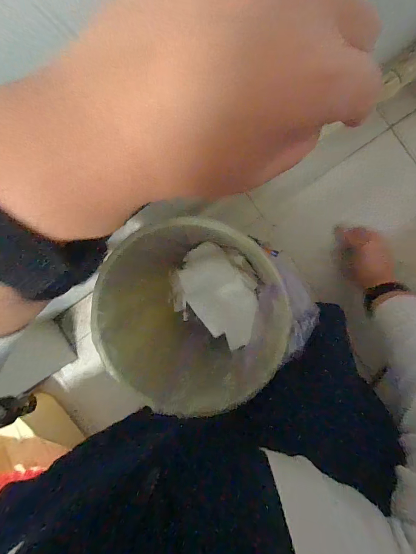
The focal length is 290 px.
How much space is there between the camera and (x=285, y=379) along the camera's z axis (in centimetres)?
33.5

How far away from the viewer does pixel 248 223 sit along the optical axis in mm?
561

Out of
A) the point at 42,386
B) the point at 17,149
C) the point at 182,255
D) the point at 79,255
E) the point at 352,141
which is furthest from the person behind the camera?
the point at 42,386

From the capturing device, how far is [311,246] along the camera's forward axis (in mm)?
541

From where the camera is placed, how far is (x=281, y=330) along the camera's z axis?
1.077 ft

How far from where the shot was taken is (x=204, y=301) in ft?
1.451

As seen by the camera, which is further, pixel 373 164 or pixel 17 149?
pixel 373 164

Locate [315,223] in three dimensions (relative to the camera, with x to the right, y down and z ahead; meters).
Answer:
(0.206, -0.103, 0.533)

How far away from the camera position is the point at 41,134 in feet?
0.304

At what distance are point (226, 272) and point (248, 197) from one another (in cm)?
20.4

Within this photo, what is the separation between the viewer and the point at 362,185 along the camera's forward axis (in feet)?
1.677

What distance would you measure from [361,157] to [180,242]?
373mm

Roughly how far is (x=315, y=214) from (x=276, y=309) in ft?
0.932

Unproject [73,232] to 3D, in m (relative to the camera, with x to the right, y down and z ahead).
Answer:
(-0.045, -0.015, 0.097)

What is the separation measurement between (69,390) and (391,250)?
714mm

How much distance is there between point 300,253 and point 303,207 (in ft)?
0.291

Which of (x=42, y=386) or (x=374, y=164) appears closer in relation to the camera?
(x=374, y=164)

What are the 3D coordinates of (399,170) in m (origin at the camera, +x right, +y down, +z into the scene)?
(0.348, -0.193, 0.492)

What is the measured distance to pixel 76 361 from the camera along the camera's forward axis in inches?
26.15

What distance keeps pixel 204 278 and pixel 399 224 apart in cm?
37.9

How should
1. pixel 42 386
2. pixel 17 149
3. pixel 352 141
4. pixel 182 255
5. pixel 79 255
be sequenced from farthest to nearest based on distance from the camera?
pixel 42 386 → pixel 352 141 → pixel 182 255 → pixel 79 255 → pixel 17 149

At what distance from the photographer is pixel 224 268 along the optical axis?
422 mm
